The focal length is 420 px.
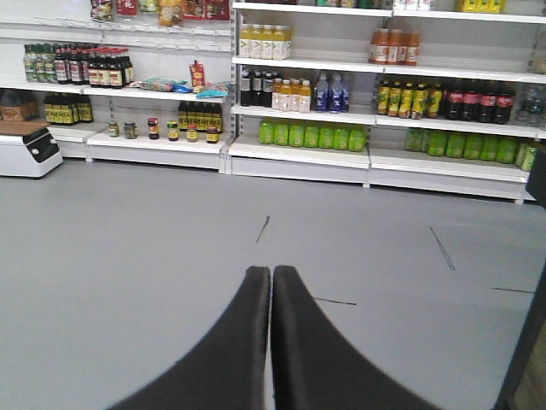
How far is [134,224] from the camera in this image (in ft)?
6.91

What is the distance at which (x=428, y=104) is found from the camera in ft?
8.67

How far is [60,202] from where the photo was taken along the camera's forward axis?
2297 millimetres

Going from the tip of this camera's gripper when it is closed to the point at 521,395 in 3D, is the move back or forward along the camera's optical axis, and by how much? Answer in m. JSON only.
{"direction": "forward", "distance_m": 0.947}

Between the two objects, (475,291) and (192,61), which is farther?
(192,61)

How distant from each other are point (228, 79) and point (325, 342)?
305.9 cm

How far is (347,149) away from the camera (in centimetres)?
284.1

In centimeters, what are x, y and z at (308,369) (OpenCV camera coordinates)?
(0.6, 2.9, 6.9)

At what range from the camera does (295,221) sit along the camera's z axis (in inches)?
87.08

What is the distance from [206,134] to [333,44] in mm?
1046

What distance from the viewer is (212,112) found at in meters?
2.95

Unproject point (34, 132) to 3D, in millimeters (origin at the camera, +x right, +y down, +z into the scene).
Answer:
(-1442, -363, 2602)

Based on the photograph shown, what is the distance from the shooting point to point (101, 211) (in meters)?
2.21

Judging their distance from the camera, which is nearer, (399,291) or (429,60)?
(399,291)

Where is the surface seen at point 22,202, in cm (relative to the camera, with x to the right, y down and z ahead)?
(-131.8, 5.5, 226.5)

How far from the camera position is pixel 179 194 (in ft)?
8.04

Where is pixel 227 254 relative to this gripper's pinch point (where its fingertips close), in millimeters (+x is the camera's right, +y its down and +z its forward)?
(-197, 247, 1774)

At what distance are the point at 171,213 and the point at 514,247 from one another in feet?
5.66

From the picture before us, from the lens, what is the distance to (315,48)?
280.1 cm

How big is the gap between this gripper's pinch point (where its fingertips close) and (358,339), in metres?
1.43

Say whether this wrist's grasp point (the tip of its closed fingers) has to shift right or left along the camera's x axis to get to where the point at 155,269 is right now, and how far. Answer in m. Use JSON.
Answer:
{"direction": "left", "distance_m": 0.479}

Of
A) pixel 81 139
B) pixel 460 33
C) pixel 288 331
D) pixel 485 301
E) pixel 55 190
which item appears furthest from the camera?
pixel 81 139

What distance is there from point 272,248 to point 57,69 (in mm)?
1973

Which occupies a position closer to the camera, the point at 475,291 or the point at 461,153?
the point at 475,291

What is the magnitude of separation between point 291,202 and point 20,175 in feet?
5.40

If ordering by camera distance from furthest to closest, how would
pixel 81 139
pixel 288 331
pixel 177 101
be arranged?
1. pixel 177 101
2. pixel 81 139
3. pixel 288 331

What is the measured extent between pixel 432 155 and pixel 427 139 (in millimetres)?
107
